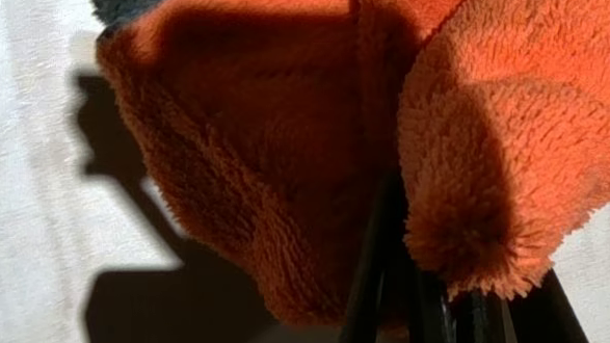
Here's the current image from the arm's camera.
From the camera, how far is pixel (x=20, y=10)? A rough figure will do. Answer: Approximately 0.16 meters.
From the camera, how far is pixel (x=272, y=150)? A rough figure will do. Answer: Approximately 0.13 meters.
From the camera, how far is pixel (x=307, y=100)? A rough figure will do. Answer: Approximately 0.13 meters.
